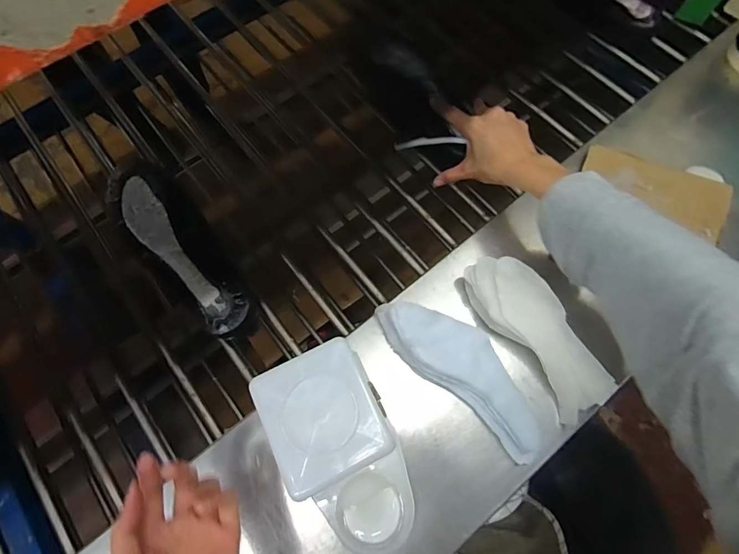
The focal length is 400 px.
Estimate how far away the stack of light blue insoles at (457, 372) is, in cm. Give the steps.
Edges: (379, 306), (539, 449)
True size ≈ 23.6 cm
Size in the image = √((539 - 379)² + (449 - 306)²) = 215 px
Depth = focal length × true size / size in the image = 400 × 23.6 / 215 = 43.9 cm
